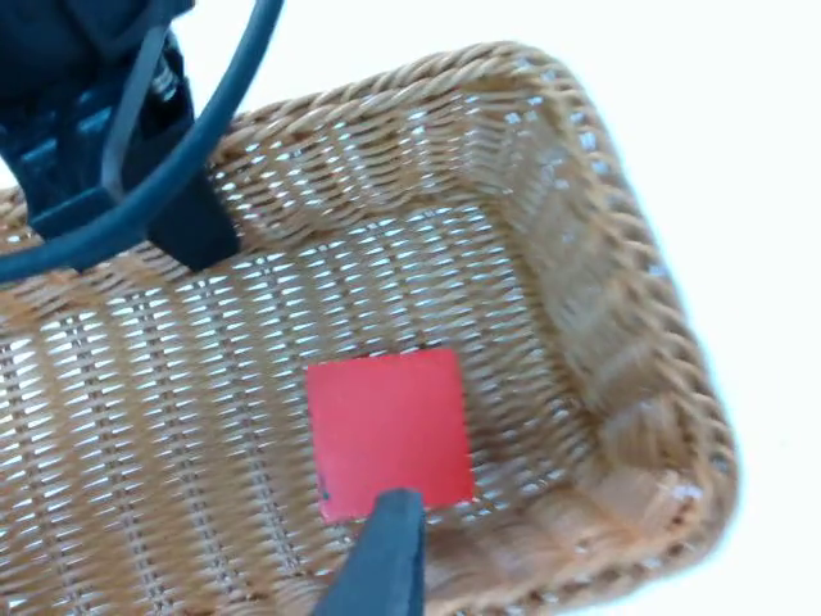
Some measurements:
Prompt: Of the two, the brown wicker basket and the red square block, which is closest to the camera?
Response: red square block

